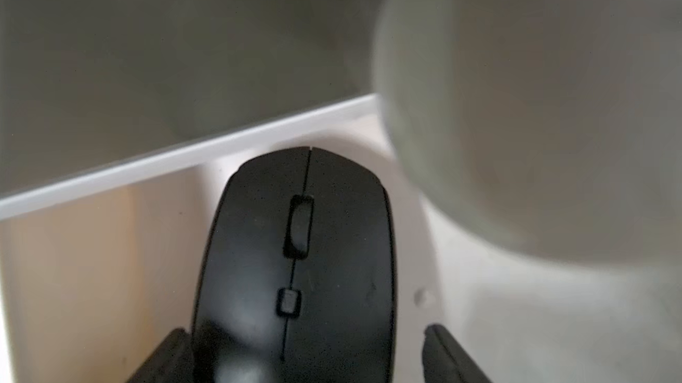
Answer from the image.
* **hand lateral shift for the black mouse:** 2 millimetres to the left
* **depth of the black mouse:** 91 millimetres
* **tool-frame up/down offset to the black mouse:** 17 millimetres up
